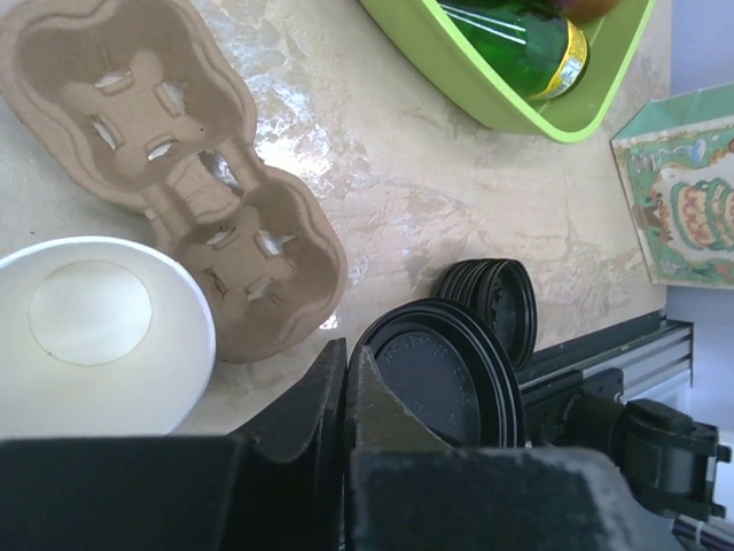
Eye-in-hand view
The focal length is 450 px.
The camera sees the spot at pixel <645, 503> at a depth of 15.6 inches.
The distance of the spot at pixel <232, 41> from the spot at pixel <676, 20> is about 24.1 inches.
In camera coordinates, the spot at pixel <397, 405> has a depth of 3.6 inches.
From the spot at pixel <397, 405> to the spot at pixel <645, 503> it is 16.6 inches.
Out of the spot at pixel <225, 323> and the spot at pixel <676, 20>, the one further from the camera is the spot at pixel <676, 20>.
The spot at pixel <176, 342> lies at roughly 9.0 inches from the camera.
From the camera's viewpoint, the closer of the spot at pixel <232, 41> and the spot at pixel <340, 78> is the spot at pixel <232, 41>.
